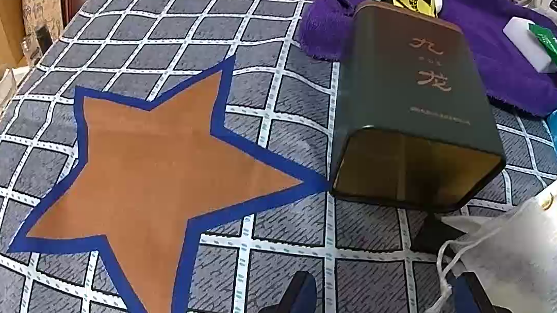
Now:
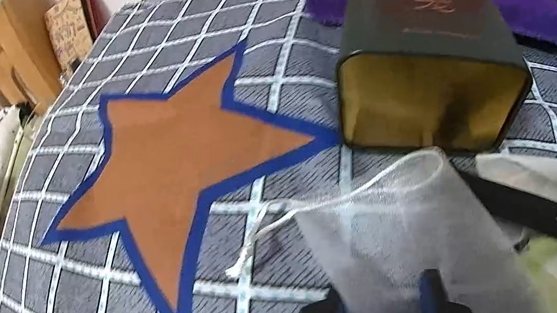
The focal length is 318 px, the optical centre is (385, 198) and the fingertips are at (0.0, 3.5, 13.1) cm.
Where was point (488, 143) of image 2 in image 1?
[451, 203]
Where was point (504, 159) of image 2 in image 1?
[465, 220]
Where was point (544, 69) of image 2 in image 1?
[504, 130]
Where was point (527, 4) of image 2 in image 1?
[502, 69]
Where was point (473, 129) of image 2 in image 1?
[440, 190]
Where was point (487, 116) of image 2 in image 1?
[456, 184]
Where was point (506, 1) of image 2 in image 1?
[486, 66]
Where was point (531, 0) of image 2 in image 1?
[506, 65]
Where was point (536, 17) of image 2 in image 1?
[508, 82]
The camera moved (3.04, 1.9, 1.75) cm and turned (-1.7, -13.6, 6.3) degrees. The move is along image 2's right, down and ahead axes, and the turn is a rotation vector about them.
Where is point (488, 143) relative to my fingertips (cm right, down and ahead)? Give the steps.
In image 1: (451, 203)
Lens distortion: small
With the camera's turn undone = (451, 203) rotated by (1.7, 13.6, -6.3) degrees = (535, 181)
Parallax in x = 535 - 488 = 47 px
Pixels from centre = 535 - 385 = 150 px
Depth = (focal length · move right - pixels from centre · move ahead) / parallax = (318 · 3.04 - 150 · 1.75) / 47 = (966.72 - 262.5) / 47 = 704.22 / 47 = 15.0 cm
Right of the camera ≈ 5.1 cm
Down from the camera ≈ -2.7 cm
Offset = (right, down, depth) - fingertips = (5.1, -2.7, 15.0) - (0.0, 3.5, 13.1) = (5.1, -6.2, 1.9) cm
Between the fingers? no
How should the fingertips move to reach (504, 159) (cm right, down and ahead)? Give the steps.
In image 1: (465, 220)
Lens distortion: too large to triangulate
Depth ≈ 15.2 cm
Right of the camera ≈ 6.0 cm
Down from the camera ≈ -2.0 cm
Offset = (right, down, depth) - fingertips = (6.0, -2.0, 15.2) - (0.0, 3.5, 13.1) = (6.0, -5.5, 2.1) cm
Between the fingers? no
